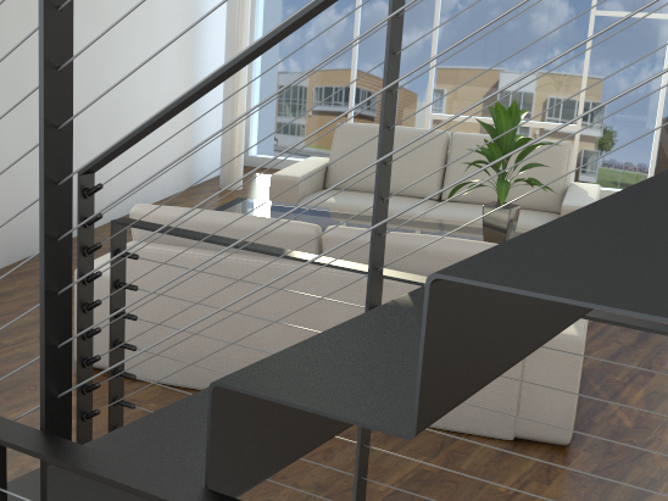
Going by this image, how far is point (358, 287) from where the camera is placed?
322cm

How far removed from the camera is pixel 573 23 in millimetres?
7249

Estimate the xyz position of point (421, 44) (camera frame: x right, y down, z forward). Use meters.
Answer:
(0.59, -1.41, 7.50)

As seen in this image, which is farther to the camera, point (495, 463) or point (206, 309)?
point (206, 309)

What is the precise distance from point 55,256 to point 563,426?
2181 millimetres

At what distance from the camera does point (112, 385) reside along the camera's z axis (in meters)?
2.60

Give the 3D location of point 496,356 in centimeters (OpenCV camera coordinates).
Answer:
(18, 12, 122)

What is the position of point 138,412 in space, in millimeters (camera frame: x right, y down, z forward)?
(-588, 488, 3207)

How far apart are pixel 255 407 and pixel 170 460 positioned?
0.17m

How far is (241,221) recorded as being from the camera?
10.9 feet

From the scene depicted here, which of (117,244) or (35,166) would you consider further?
(35,166)

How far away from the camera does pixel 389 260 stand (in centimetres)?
326

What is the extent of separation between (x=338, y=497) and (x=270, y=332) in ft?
2.32

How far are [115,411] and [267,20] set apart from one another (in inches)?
216

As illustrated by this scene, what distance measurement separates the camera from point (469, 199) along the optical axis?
5.73 m

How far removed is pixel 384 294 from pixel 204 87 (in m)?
1.20

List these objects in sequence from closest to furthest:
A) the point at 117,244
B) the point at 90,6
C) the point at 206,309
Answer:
the point at 117,244, the point at 206,309, the point at 90,6

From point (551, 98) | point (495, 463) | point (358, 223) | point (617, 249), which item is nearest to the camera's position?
point (617, 249)

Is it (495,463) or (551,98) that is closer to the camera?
(495,463)

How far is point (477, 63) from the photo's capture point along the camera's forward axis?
744cm

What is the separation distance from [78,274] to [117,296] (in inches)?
6.2

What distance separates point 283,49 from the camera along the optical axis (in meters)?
7.72

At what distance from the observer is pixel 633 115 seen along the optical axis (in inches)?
287
